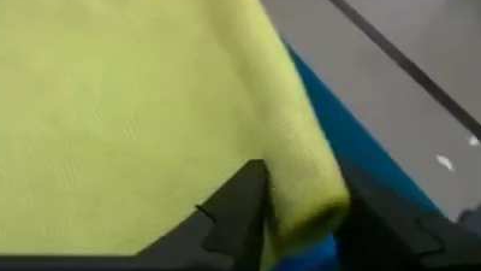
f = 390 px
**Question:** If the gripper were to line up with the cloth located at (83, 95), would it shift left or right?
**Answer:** Left, that's it.

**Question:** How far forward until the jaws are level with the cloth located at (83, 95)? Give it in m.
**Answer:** Approx. 0.033 m.

